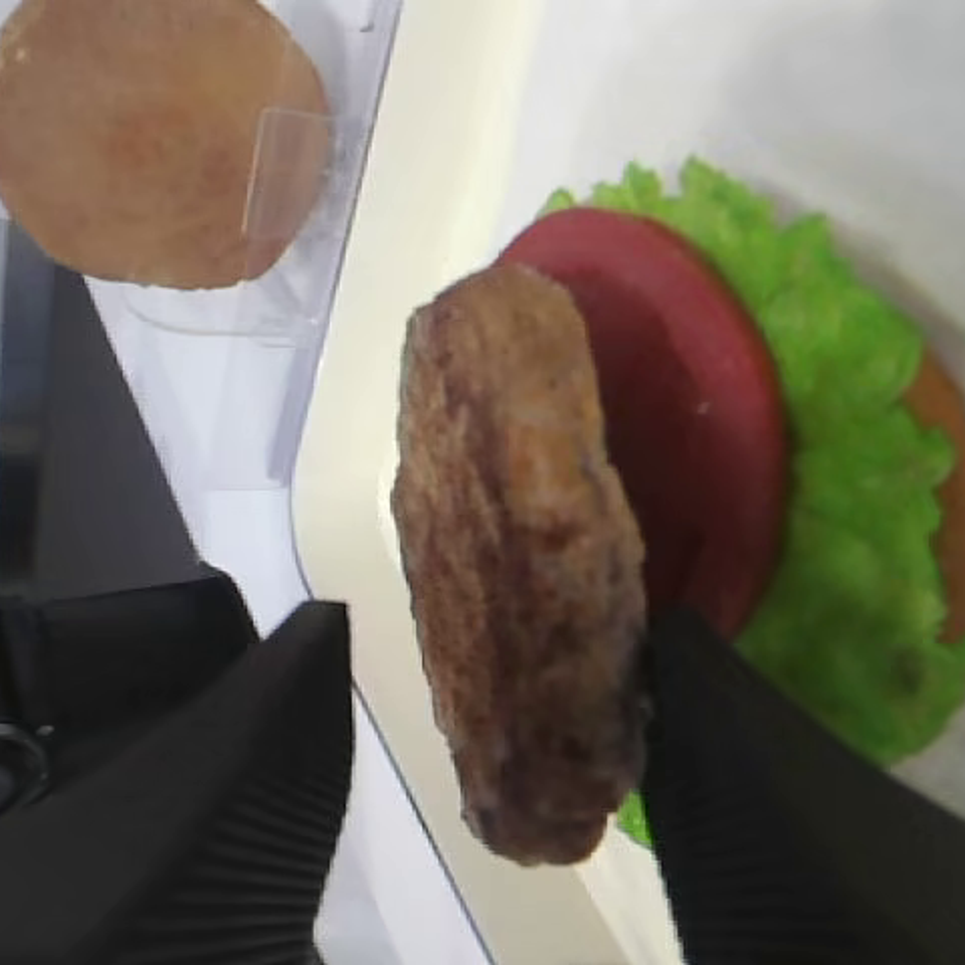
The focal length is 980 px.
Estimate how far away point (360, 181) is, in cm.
24.7
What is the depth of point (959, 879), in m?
0.063
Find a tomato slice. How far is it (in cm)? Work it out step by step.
Location: (690, 391)
Edge pixels: (592, 209), (760, 596)
Apparent span = √((760 - 592)² + (596 - 209)²) = 422 px
Real span ≈ 6.7 cm
Depth = focal length · real span / apparent span = 980 · 6.7 / 422 = 15.6 cm
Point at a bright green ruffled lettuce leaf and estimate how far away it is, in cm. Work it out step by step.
Location: (847, 624)
Edge pixels: (718, 171), (918, 749)
Apparent span = √((918 - 718)² + (749 - 171)²) = 612 px
Real span ≈ 8.7 cm
Depth = focal length · real span / apparent span = 980 · 8.7 / 612 = 13.9 cm
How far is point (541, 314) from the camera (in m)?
0.120
